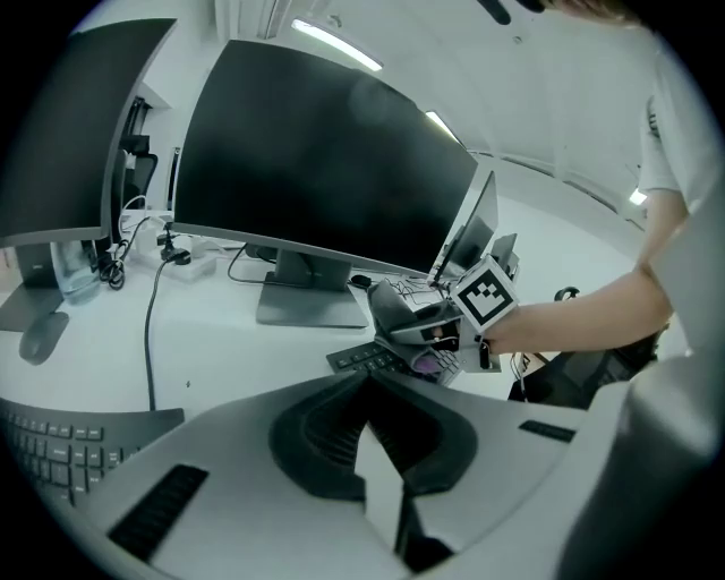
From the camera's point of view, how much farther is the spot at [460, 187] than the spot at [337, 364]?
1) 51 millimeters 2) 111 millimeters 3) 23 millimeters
2
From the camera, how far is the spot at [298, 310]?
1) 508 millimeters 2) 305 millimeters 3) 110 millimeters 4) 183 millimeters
2
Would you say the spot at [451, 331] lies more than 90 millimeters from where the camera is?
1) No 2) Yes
2
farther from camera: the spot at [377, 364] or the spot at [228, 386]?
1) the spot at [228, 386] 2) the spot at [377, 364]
2
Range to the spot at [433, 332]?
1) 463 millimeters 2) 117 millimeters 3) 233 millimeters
3
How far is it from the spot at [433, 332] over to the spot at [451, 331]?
26 millimeters.
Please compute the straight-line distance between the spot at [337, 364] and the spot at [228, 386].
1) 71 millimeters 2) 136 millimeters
2
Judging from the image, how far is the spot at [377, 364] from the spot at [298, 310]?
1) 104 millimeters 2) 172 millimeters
2
